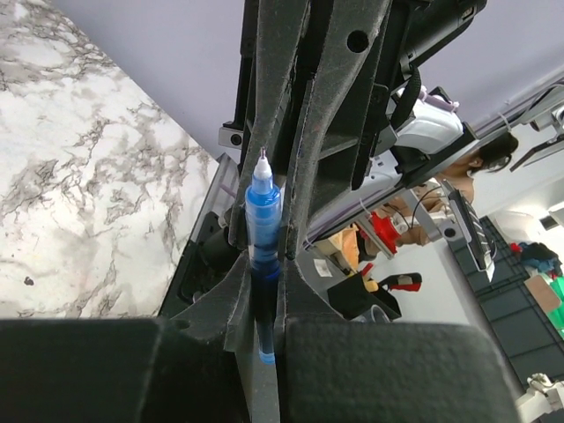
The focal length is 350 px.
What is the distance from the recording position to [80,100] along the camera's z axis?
1.718 ft

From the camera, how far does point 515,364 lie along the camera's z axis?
2.084m

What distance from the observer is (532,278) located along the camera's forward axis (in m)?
2.207

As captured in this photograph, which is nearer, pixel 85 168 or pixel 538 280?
pixel 85 168

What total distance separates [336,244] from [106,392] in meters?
0.934

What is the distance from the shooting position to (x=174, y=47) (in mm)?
657

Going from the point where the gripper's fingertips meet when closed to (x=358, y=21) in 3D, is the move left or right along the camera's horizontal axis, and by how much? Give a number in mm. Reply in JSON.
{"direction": "right", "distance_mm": 33}

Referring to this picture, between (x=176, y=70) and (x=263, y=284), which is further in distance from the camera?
(x=176, y=70)

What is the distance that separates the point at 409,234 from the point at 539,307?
1.325 meters

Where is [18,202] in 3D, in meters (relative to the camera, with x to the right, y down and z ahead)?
(-0.288, -0.015, 0.370)

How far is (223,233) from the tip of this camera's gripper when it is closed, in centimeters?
38.5

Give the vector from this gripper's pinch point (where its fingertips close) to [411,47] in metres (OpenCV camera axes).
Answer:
(0.086, -0.124, 0.064)

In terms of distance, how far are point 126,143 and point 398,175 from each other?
42.7cm

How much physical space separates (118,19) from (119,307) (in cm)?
53.6

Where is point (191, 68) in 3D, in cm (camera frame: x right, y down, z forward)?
(-18.4, -29.1, 67.9)

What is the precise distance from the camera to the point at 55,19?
57.4cm

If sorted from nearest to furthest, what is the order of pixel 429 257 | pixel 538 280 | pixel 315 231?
pixel 315 231, pixel 538 280, pixel 429 257

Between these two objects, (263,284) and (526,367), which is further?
(526,367)

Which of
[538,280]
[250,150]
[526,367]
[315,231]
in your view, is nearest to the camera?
[250,150]

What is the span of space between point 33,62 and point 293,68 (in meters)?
0.539

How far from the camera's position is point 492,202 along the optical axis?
2521mm

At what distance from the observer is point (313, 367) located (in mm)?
31

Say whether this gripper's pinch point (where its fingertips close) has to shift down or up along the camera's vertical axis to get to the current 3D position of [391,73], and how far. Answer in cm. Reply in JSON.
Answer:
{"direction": "up", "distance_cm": 8.4}

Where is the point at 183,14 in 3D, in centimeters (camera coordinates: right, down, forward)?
(-18.5, -36.8, 62.5)

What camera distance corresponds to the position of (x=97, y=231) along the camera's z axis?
0.429 meters

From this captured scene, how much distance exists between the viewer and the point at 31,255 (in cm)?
35.2

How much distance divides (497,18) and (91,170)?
2.328ft
